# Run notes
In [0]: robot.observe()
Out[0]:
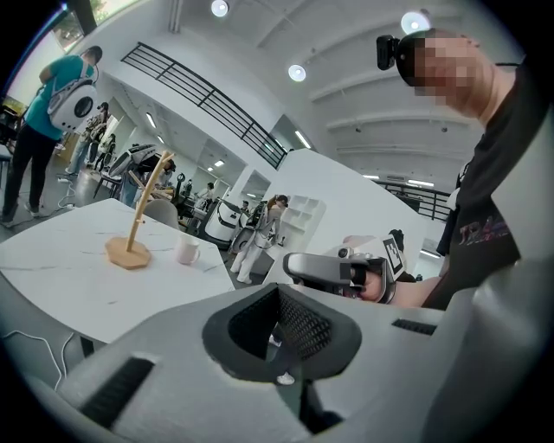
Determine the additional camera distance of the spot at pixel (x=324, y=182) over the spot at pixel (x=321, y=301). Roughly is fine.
9 feet.

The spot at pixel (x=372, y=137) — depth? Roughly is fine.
13 feet.

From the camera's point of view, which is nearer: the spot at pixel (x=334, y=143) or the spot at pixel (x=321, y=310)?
The spot at pixel (x=321, y=310).

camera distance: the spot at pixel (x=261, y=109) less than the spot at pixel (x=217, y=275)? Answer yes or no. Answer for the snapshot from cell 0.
No.

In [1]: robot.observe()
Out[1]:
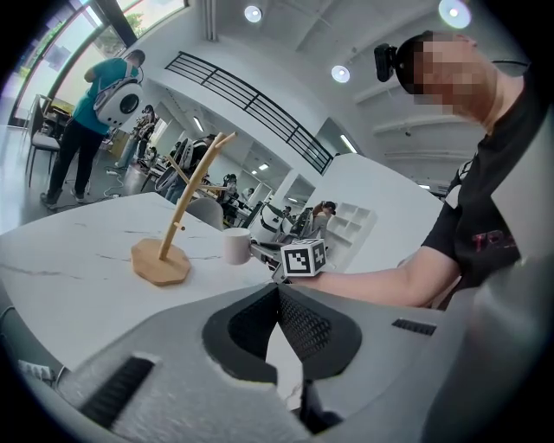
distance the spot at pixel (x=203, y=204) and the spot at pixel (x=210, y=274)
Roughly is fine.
3 feet.

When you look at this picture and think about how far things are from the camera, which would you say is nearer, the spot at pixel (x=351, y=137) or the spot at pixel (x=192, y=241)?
The spot at pixel (x=192, y=241).

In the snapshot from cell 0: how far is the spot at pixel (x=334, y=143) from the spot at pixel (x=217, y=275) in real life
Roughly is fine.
22 feet.

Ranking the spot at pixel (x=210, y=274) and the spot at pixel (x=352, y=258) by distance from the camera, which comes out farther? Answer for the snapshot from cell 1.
The spot at pixel (x=352, y=258).

